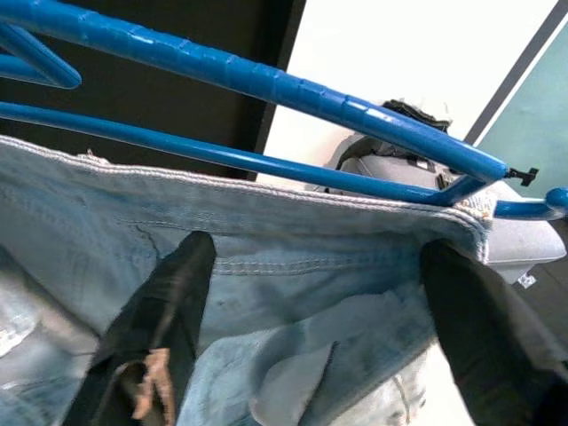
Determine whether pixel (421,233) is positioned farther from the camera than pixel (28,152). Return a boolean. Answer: False
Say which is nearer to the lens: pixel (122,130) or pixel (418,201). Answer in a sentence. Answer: Between pixel (418,201) and pixel (122,130), the nearer to the camera turns out to be pixel (418,201).
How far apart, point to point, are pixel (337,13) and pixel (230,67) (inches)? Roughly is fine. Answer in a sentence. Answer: Pixel (230,67) lies at a distance from pixel (337,13) of about 37 inches.
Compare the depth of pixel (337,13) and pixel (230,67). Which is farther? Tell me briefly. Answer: For pixel (337,13) versus pixel (230,67), the deeper object is pixel (337,13).
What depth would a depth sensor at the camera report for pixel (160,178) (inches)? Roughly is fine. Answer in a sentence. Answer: Relative to the camera, pixel (160,178) sits at a depth of 4 inches.
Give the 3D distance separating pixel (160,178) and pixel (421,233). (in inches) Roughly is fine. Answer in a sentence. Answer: The segment joining pixel (160,178) and pixel (421,233) has a length of 3 inches.
